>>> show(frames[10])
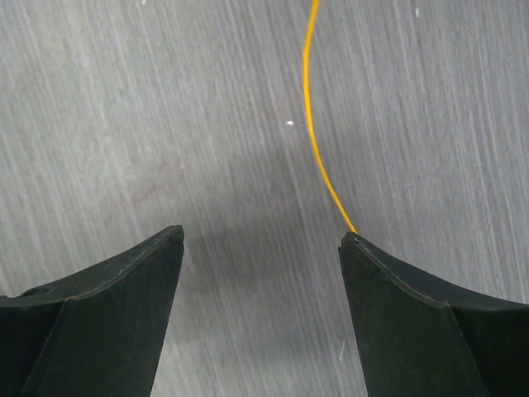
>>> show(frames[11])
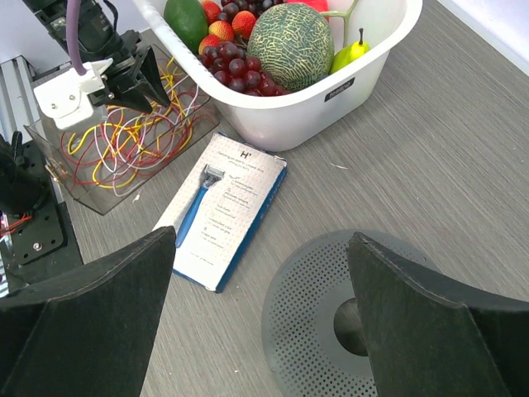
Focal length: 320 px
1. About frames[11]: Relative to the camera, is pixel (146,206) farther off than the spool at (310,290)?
yep
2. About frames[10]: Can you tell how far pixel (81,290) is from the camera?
The photo places pixel (81,290) at a depth of 7.7 cm.
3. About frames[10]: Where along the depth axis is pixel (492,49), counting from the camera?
The estimated depth of pixel (492,49) from the camera is 17.9 cm.
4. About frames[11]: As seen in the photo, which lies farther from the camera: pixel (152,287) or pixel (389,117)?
From the camera's viewpoint, the farther of pixel (152,287) and pixel (389,117) is pixel (389,117).
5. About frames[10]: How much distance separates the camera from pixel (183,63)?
Pixel (183,63) is at a depth of 16.0 cm.
